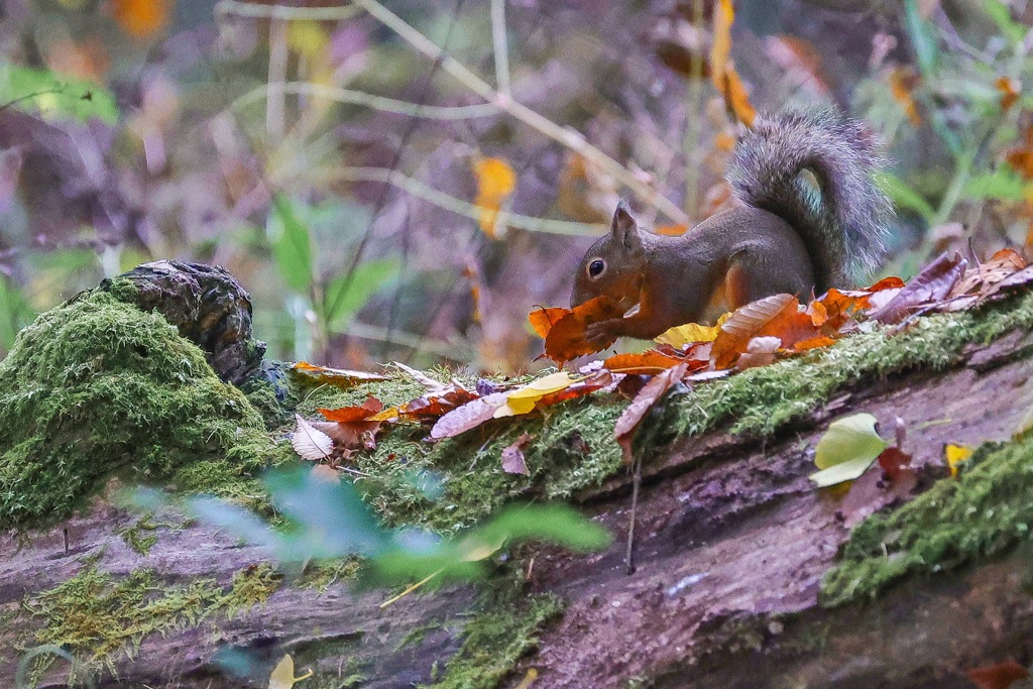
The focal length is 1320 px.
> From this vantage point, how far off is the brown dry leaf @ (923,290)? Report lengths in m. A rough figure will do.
Approx. 0.82 metres.
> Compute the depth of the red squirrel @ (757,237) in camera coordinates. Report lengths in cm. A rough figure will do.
Approx. 104 centimetres.
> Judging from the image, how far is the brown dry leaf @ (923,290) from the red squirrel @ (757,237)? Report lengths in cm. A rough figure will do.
Approx. 23 centimetres.
